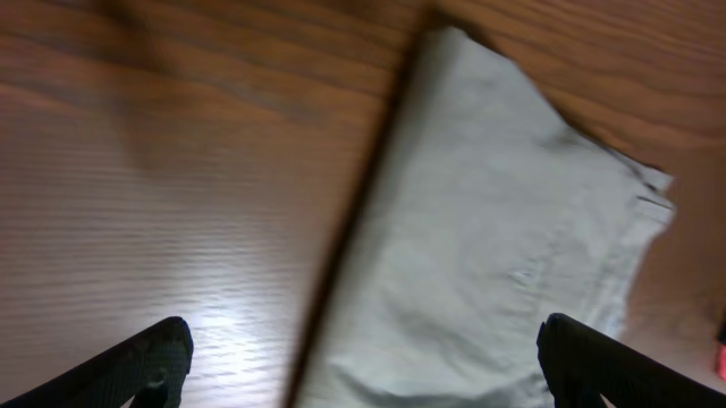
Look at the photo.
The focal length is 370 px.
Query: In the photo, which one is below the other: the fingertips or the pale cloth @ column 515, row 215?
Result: The fingertips
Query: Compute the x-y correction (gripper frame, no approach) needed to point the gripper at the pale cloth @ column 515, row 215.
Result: 4.1 in to the right; 1.9 in down
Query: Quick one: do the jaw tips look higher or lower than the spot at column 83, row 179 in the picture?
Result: Lower
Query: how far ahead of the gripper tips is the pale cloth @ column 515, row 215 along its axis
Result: Approx. 6.2 in
